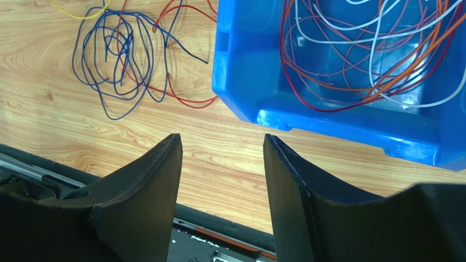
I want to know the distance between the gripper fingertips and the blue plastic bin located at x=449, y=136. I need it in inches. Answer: 6 in.
